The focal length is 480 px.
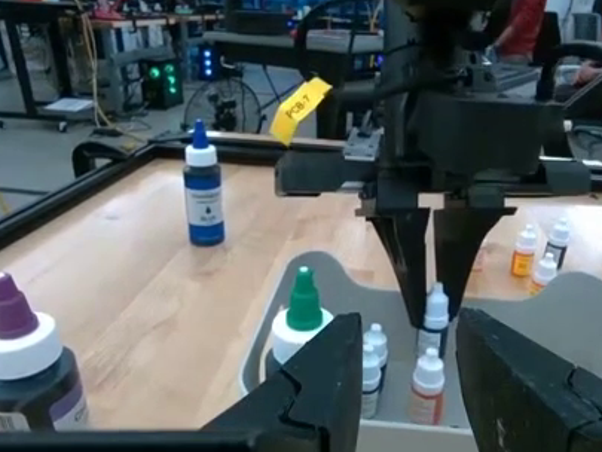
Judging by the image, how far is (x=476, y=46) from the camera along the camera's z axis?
0.249 meters

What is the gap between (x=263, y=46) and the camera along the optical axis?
112.0cm

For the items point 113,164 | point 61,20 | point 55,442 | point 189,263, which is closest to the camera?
point 55,442

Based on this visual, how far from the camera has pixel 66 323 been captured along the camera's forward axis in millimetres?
366

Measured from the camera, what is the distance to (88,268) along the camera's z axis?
17.28 inches

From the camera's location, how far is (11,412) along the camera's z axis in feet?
0.640

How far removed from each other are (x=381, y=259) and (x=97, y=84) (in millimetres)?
3903

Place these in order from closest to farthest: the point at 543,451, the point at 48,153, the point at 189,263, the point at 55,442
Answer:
the point at 55,442, the point at 543,451, the point at 189,263, the point at 48,153

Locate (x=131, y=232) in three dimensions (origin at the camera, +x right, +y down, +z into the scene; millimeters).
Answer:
(-167, 7, 505)

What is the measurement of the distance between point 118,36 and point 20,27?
0.681m

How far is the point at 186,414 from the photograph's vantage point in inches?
11.10

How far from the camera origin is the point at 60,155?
131.12 inches

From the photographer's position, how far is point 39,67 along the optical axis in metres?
3.955

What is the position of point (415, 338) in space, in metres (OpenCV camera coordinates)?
(0.071, 0.070, 0.290)

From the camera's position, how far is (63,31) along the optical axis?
3798 millimetres

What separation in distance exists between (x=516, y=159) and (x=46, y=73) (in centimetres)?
437.3

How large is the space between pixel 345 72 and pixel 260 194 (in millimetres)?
493

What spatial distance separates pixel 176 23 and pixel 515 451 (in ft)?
14.766

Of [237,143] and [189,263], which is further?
[237,143]

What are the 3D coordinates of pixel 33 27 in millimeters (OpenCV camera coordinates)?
(-1965, -1471, 3855)

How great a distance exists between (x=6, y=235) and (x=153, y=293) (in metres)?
0.181

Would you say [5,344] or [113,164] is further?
[113,164]

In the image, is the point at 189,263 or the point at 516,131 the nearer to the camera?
the point at 516,131
